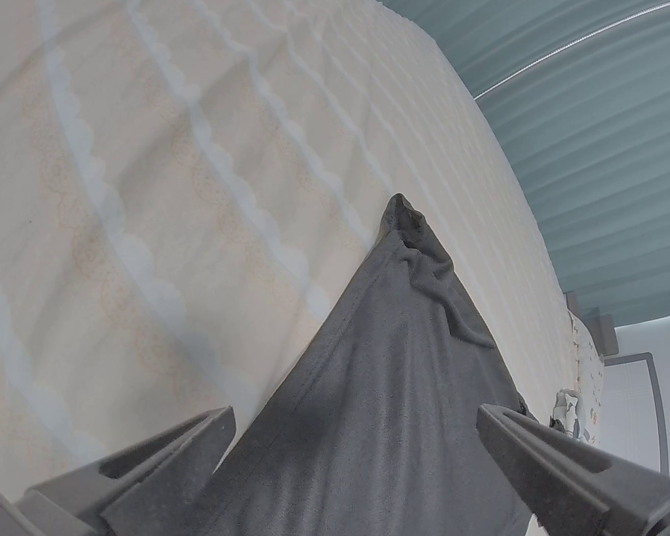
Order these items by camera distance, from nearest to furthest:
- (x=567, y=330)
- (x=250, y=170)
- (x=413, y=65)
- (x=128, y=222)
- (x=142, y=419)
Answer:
(x=142, y=419) → (x=128, y=222) → (x=250, y=170) → (x=413, y=65) → (x=567, y=330)

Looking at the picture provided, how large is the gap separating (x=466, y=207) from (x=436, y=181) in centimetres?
9.2

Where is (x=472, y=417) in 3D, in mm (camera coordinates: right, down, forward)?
(156, 171, 251)

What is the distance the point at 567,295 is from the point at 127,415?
2050 millimetres

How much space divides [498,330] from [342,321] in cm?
31.5

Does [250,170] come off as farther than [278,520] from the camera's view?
Yes

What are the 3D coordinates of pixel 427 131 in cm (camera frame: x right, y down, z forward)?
(15.1, -22.9, 39.9)

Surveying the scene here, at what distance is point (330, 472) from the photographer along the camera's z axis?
0.138 m

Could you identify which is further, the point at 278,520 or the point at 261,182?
the point at 261,182

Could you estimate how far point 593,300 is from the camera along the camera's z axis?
4.117ft

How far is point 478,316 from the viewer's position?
30.8cm

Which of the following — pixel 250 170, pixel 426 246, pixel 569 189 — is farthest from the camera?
pixel 569 189

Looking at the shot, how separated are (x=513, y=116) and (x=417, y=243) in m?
1.421

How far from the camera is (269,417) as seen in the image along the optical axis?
0.131m

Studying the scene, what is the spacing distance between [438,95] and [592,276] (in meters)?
1.560

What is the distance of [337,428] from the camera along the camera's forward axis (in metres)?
0.152

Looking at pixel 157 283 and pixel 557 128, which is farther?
pixel 557 128

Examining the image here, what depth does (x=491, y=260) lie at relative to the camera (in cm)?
41.6

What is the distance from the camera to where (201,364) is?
0.123m

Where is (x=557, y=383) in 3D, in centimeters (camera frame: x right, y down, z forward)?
(68.6, 35.1, 60.4)

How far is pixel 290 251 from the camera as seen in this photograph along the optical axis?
175 mm

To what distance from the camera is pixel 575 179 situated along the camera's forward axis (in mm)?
1033

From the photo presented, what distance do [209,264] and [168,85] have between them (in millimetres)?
131
